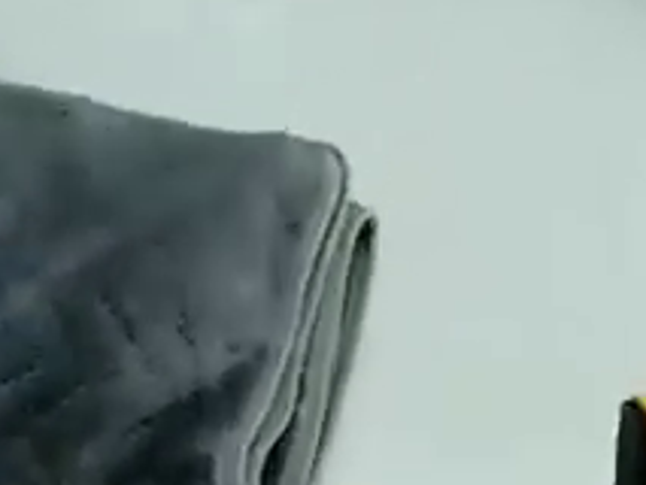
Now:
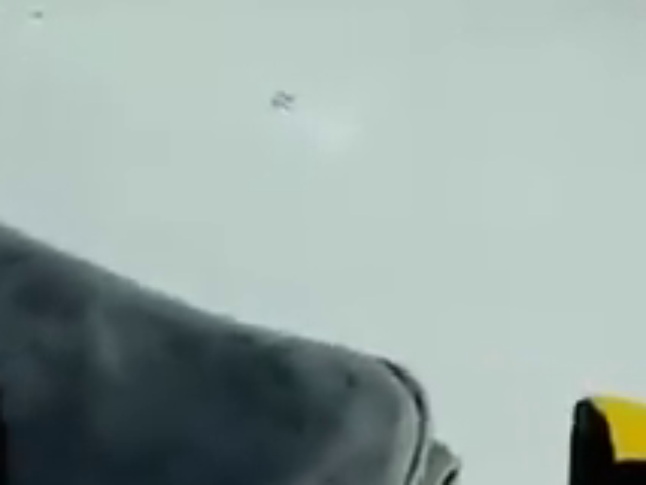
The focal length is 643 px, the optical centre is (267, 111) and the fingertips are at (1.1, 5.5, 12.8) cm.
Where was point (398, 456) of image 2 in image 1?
[327, 189]
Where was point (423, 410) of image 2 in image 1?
[343, 166]
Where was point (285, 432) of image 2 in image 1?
[238, 169]
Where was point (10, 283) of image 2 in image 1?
[4, 108]
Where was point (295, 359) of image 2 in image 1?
[241, 133]
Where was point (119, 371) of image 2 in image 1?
[103, 149]
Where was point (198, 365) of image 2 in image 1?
[166, 140]
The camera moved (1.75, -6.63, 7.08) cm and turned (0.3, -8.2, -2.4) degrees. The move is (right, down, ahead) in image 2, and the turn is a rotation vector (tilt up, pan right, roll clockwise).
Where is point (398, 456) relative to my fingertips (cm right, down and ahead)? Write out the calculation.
Same point in image 1: (327, 189)
Lens distortion: too large to triangulate
Depth ≈ 16.0 cm
Right of the camera ≈ 3.7 cm
Down from the camera ≈ 9.8 cm
From the fingertips = (right, down, depth) - fingertips = (3.7, 9.8, 16.0) - (1.1, 5.5, 12.8) = (2.6, 4.3, 3.2) cm
Would the fingertips close on that exact spot? no
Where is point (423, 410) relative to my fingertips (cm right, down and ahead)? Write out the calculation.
Same point in image 1: (343, 166)
Lens distortion: too large to triangulate
Depth ≈ 17.7 cm
Right of the camera ≈ 4.8 cm
Down from the camera ≈ 9.2 cm
From the fingertips = (right, down, depth) - fingertips = (4.8, 9.2, 17.7) - (1.1, 5.5, 12.8) = (3.7, 3.7, 4.9) cm
Would the fingertips close on that exact spot? no
